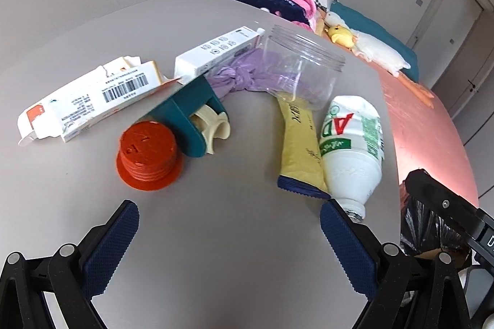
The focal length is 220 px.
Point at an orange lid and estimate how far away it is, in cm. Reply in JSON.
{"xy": [148, 155], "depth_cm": 12.2}
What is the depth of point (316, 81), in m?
0.20
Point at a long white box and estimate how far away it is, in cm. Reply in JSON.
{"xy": [214, 50], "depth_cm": 22.1}
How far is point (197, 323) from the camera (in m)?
0.10
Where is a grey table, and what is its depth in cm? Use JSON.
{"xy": [230, 295], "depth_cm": 11.3}
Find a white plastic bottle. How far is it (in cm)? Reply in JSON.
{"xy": [352, 146], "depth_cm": 16.4}
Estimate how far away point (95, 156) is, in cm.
14.5
